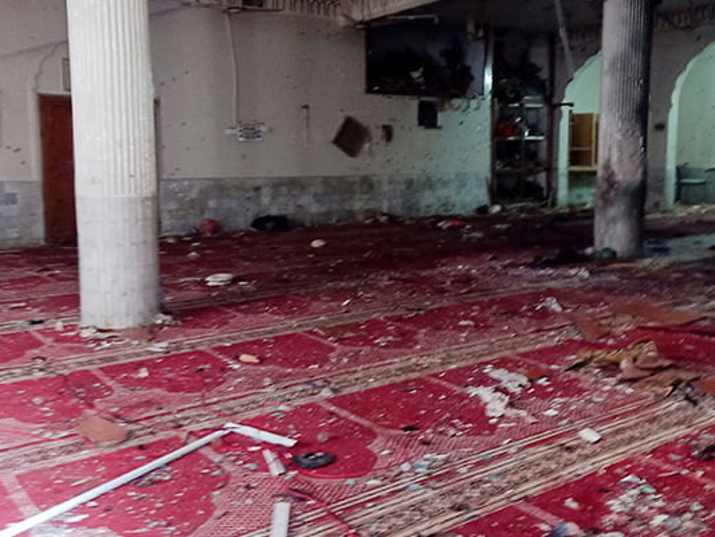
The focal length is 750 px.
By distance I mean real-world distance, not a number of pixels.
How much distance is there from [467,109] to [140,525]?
13318 mm

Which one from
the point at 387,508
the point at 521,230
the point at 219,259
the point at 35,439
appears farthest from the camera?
the point at 521,230

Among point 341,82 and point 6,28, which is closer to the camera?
point 6,28

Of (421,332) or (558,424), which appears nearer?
(558,424)

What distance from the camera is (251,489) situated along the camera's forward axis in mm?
2940

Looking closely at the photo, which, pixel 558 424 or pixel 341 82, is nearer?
pixel 558 424

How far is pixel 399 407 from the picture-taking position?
3.90 metres

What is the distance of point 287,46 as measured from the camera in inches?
484

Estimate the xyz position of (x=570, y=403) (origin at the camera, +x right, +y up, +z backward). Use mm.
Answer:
(1122, -709, -3955)

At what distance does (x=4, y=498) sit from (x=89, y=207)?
2938 millimetres

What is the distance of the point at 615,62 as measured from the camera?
8517 millimetres

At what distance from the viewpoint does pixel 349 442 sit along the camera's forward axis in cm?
343

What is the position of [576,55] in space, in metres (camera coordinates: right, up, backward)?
(4.57, 4.44, -15.70)

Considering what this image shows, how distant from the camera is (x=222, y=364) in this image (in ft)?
15.3

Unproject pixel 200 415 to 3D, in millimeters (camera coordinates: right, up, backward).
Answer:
(-792, -741, -3767)

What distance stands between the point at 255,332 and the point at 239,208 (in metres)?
6.86

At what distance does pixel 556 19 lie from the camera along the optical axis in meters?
14.7

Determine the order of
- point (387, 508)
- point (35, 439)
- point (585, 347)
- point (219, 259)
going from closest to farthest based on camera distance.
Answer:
point (387, 508)
point (35, 439)
point (585, 347)
point (219, 259)

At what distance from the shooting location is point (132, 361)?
185 inches

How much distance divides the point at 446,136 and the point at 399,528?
1269cm

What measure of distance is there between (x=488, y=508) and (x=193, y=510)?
3.59 ft

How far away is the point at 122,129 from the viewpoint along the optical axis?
5.35 metres

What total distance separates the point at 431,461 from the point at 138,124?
3.47 metres
